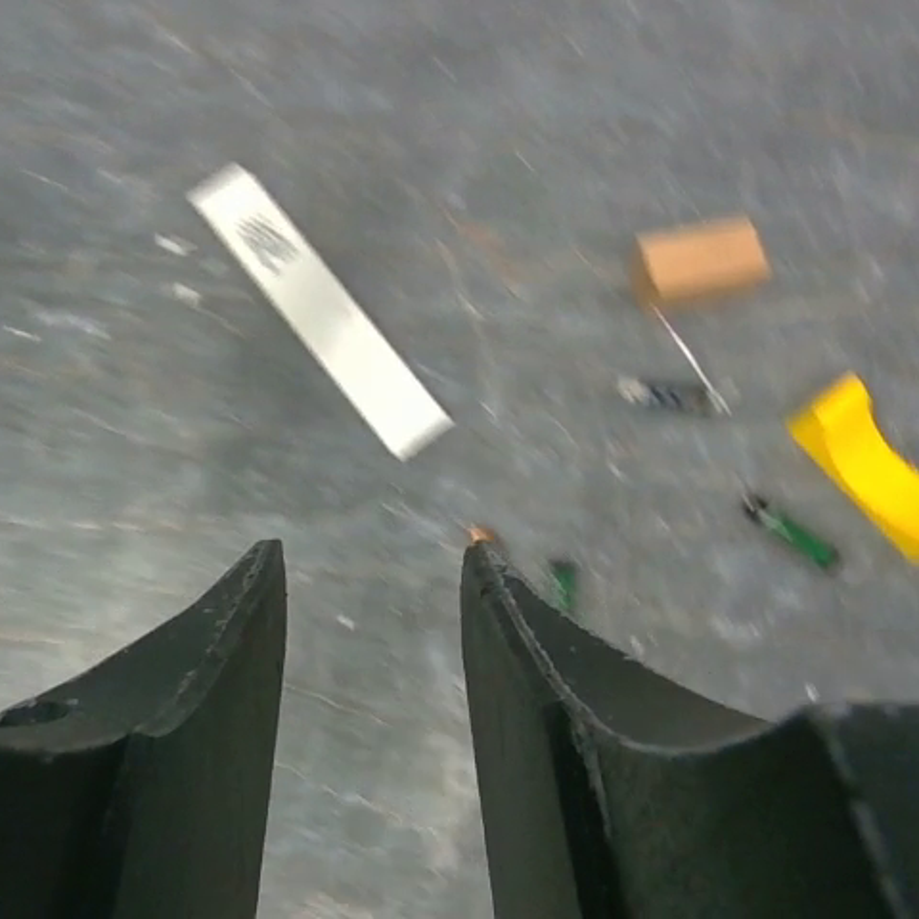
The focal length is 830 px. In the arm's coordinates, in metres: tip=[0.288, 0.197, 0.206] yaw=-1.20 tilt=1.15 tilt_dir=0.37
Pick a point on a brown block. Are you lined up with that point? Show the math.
Brown block: at (699, 259)
Going straight down, the gripper lands at: (377, 627)
Offset right in the image ≈ 0.135 m
Offset up in the image ≈ 0.149 m
Image right, in the arm's axes = (cos(yaw), sin(yaw)) = (cos(-1.20), sin(-1.20)) = (0.362, -0.932)
Image up, in the arm's axes = (-sin(yaw), cos(yaw)) = (0.932, 0.362)
Move = offset right × image right + offset up × image up = 0.135 × (0.362, -0.932) + 0.149 × (0.932, 0.362) = (0.188, -0.072) m
Target = tip + move = (0.288, 0.197) + (0.188, -0.072) = (0.476, 0.125) m
Length of the move = √(0.188² + (-0.072)²) = 0.201 m
Lined up (within 0.02 m)? 0.201 ≥ 0.02, so no
